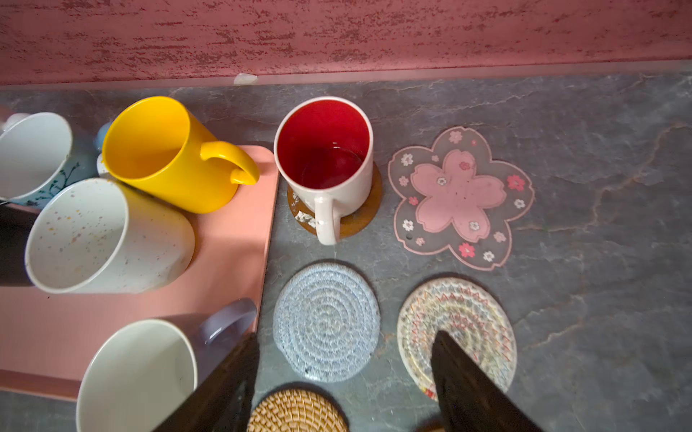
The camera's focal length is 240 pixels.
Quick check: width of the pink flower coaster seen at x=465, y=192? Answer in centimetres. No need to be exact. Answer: Maybe 15 centimetres.
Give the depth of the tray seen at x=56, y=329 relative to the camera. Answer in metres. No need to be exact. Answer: Roughly 0.27 metres.
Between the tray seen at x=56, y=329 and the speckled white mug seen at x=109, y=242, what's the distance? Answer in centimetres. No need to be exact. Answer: That's roughly 12 centimetres.
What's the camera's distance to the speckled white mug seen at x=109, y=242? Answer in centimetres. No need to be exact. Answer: It's 26 centimetres away.
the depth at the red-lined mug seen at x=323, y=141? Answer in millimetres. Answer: Somewhere near 265 millimetres.
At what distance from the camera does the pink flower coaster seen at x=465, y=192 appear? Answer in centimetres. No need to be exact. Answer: I'd estimate 27 centimetres.
